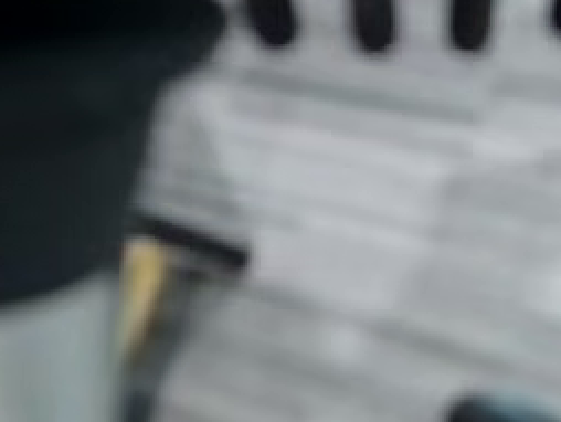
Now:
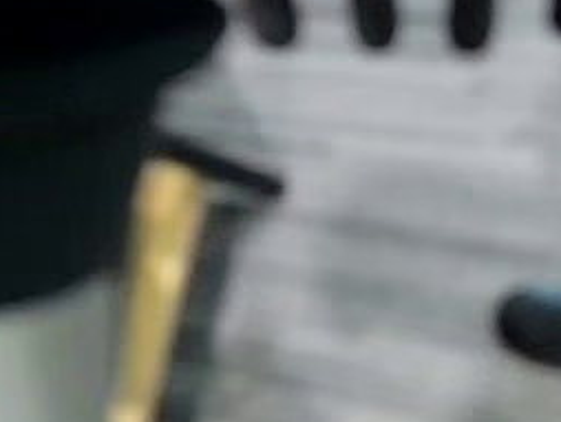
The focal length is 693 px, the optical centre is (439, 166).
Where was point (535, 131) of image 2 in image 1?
[505, 235]
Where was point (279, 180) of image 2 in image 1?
[244, 251]
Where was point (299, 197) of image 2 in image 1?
[263, 271]
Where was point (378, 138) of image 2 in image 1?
[351, 222]
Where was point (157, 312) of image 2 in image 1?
hidden
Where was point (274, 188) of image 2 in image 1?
[239, 259]
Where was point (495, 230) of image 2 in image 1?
[455, 331]
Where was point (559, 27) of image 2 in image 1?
on the gripper
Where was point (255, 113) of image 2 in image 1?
[232, 182]
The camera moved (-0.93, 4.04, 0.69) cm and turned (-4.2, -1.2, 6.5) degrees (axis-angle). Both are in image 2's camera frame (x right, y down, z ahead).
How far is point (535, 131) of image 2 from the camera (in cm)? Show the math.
Match in image 1: (505, 235)
Lens distortion: small
Corrected for the turn = (505, 235) rotated by (4.2, 1.2, -6.5) degrees = (524, 175)
Disparity in y = 175 - 131 = 44 px
Pixels from centre = 175 - 166 = 9 px
Depth = (focal length * move down - pixels from centre * move ahead) / disparity = (693 * 4.04 - 9 * 0.69) / 44 = (2799.72 - 6.21) / 44 = 2793.51 / 44 = 63.5 cm
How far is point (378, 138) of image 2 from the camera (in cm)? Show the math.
Match in image 1: (351, 222)
Lens distortion: small
Corrected for the turn = (351, 222) rotated by (4.2, 1.2, -6.5) degrees = (370, 180)
Disparity in y = 180 - 138 = 42 px
Pixels from centre = 180 - 166 = 14 px
Depth = (focal length * move down - pixels from centre * move ahead) / disparity = (693 * 4.04 - 14 * 0.69) / 42 = (2799.72 - 9.66) / 42 = 2790.06 / 42 = 66.4 cm
